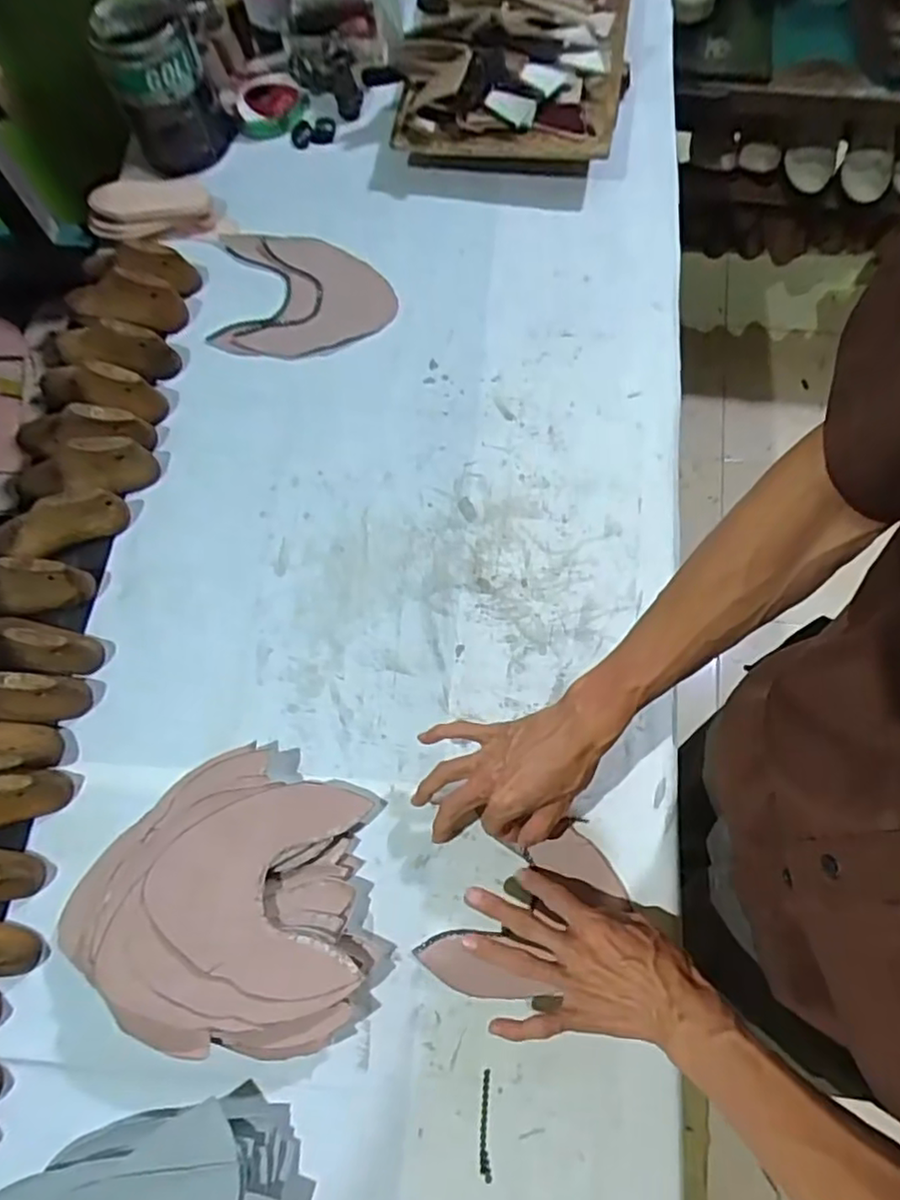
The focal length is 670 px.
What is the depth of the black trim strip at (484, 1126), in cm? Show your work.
Edge pixels: (483, 1069), (485, 1183)
Physical size ≈ 9.0 cm
Apparent size = √((485 - 483)² + (1183 - 1069)²) = 114 px
Depth = focal length × physical size / apparent size = 670 × 9.0 / 114 = 52.9 cm
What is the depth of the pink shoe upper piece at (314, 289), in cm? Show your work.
Edge pixels: (216, 331), (381, 331)
Physical size ≈ 19.1 cm
Apparent size = 381 - 216 = 165 px
Depth = focal length × physical size / apparent size = 670 × 19.1 / 165 = 77.6 cm
